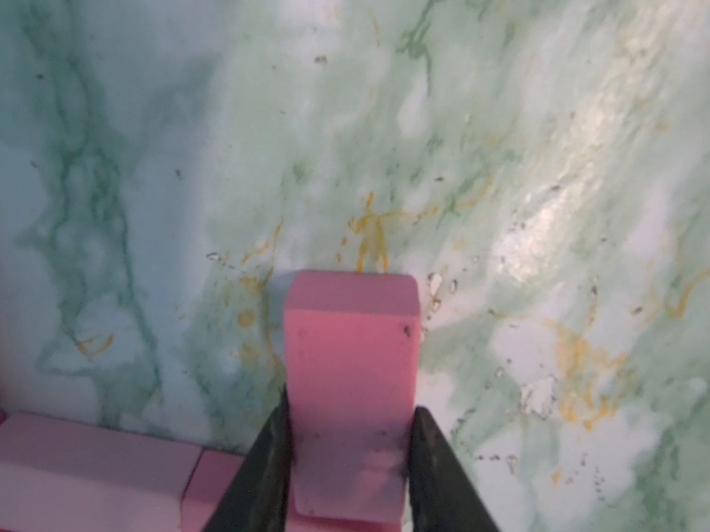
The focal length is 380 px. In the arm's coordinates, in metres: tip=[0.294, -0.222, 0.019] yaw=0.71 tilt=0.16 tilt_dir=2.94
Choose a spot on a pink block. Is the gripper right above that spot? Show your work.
Pink block: at (350, 358)
Spot straight below the gripper: (344, 427)
Gap right in the picture ≈ 0.002 m
Gap up in the picture ≈ 0.025 m
Picture right, in the arm's axes = (cos(yaw), sin(yaw)) = (cos(0.71), sin(0.71)) = (0.758, 0.652)
Picture up, in the arm's axes = (-sin(yaw), cos(yaw)) = (-0.652, 0.758)
Move = gap right * picture right + gap up * picture up = 0.002 * (0.758, 0.652) + 0.025 * (-0.652, 0.758) = (-0.015, 0.020) m
Goal = tip + move = (0.294, -0.222) + (-0.015, 0.020) = (0.279, -0.202) m
Distance to move = sqrt((-0.015)^2 + 0.020^2) = 0.025 m
Lined up (within 0.02 m)? 0.025 >= 0.02, so no
